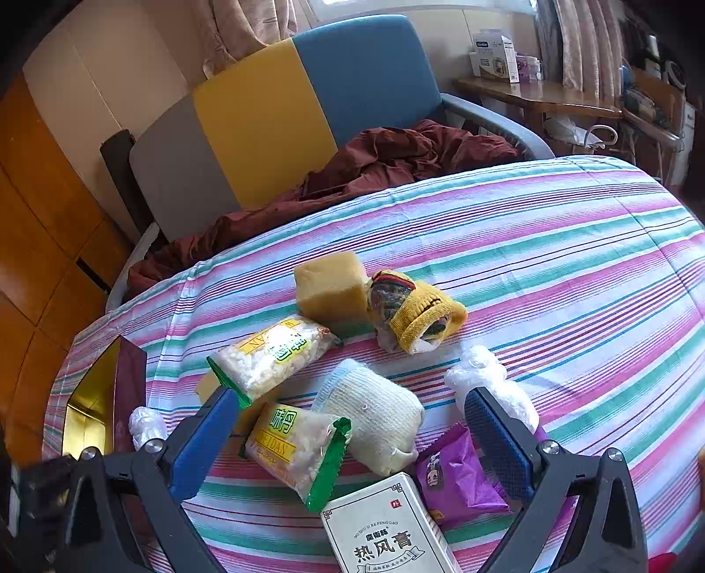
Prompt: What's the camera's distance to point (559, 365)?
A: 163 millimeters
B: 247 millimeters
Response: A: 163 millimeters

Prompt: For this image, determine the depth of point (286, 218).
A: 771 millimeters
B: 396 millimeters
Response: B: 396 millimeters

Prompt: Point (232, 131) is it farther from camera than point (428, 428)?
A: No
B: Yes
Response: B: Yes

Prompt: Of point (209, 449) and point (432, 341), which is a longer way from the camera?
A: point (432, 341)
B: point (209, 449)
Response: A: point (432, 341)

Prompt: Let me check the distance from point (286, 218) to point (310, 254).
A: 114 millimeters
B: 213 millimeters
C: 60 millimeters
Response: A: 114 millimeters

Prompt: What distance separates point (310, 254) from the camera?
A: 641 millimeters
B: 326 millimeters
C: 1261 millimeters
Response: B: 326 millimeters

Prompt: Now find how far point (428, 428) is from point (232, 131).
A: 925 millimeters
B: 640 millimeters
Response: A: 925 millimeters

